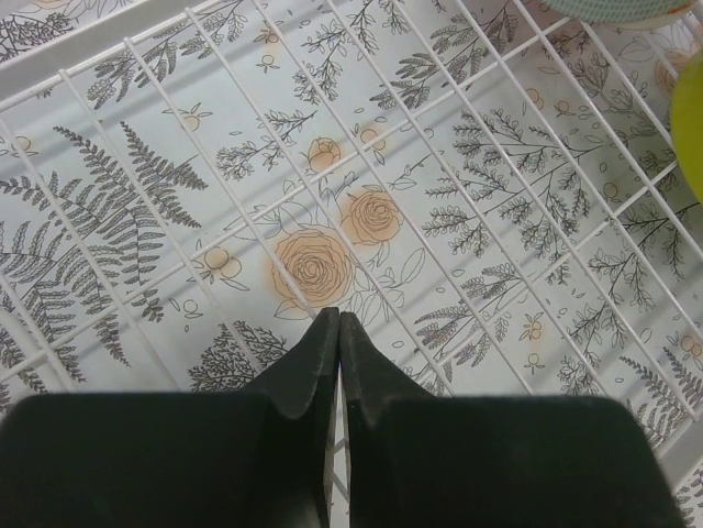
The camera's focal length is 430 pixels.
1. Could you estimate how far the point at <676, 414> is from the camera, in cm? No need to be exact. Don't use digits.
twenty-three centimetres
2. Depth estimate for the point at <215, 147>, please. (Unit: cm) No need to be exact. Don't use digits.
twenty-one centimetres
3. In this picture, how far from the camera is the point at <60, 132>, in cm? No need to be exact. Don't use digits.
nineteen centimetres
